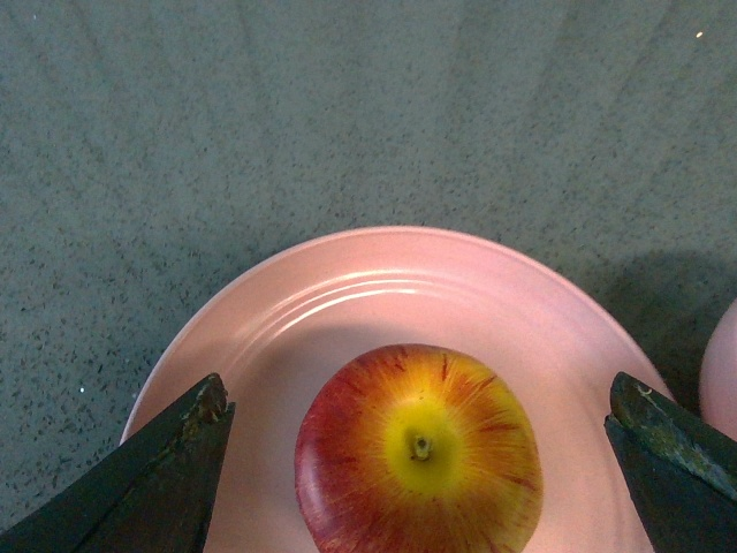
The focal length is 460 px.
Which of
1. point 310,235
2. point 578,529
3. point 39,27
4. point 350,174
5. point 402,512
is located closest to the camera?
point 402,512

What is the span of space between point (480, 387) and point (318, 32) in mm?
333

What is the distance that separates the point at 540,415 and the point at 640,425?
10.8 centimetres

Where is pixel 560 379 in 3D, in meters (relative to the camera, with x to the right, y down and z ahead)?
(0.082, 0.041, 0.194)

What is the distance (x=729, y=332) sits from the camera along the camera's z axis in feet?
0.529

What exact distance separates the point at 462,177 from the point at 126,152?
8.14 inches

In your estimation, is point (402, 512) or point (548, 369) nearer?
point (402, 512)

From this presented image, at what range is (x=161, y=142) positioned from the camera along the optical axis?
0.287 m

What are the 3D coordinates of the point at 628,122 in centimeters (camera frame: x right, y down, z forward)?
(17.8, -11.0, 31.1)

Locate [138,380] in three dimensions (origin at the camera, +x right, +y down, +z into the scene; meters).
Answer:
(-0.101, 0.043, 0.202)

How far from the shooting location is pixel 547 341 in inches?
7.81

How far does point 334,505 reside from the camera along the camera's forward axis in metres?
0.110

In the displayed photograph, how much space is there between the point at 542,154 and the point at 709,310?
128 mm

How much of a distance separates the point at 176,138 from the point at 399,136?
0.141 m

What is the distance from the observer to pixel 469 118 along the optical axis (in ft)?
1.012

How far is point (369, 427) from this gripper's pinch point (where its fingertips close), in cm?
2.6

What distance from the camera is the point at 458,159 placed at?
0.286 metres

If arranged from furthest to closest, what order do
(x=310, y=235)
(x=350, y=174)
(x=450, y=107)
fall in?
(x=450, y=107) > (x=350, y=174) > (x=310, y=235)

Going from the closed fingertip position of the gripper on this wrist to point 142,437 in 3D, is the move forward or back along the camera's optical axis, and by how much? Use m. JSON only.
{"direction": "back", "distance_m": 0.023}

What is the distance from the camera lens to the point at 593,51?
0.358m

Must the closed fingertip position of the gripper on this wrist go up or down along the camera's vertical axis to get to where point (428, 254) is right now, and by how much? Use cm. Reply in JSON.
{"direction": "up", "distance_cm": 3.5}

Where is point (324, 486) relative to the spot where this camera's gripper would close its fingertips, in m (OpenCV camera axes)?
(-0.020, 0.029, 0.011)

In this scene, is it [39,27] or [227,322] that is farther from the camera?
[39,27]

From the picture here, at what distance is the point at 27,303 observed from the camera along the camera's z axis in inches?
8.76

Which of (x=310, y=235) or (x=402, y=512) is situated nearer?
(x=402, y=512)

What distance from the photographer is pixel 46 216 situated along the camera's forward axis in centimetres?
25.3

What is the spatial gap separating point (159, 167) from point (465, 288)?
0.195 m
